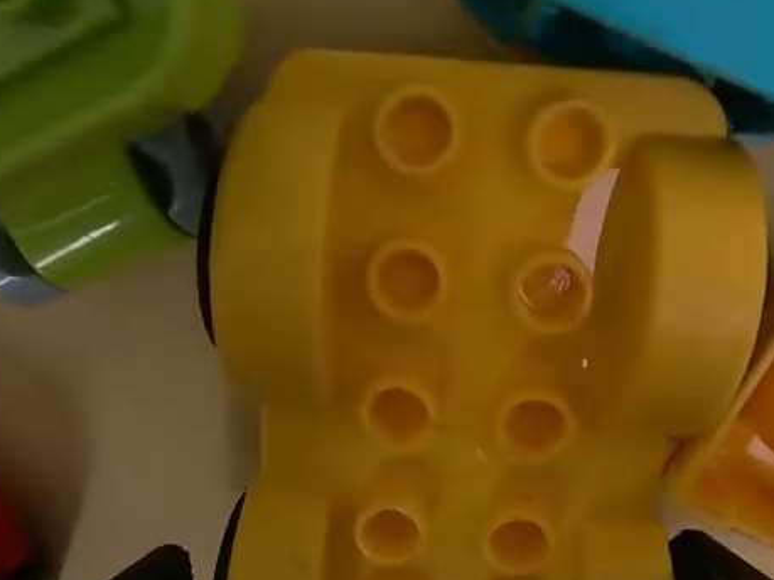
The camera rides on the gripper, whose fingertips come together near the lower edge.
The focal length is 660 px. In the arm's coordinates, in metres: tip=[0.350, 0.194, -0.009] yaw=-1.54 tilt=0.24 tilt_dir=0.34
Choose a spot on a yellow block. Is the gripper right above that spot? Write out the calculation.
Yellow block: pixel (452, 548)
Going straight down, the gripper lands at: (424, 575)
Offset right in the image ≈ 0.004 m
Offset up in the image ≈ 0.012 m
Image right, in the arm's axes = (cos(yaw), sin(yaw)) = (cos(-1.54), sin(-1.54)) = (0.031, -1.000)
Image up, in the arm's axes = (-sin(yaw), cos(yaw)) = (1.000, 0.031)
Move = offset right * image right + offset up * image up = 0.004 * (0.031, -1.000) + 0.012 * (1.000, 0.031) = (0.012, -0.004) m
Goal = tip + move = (0.350, 0.194) + (0.012, -0.004) = (0.362, 0.190) m
Length of the move = sqrt(0.012^2 + (-0.004)^2) = 0.013 m
Lined up (within 0.02 m)? 0.013 < 0.02, so yes
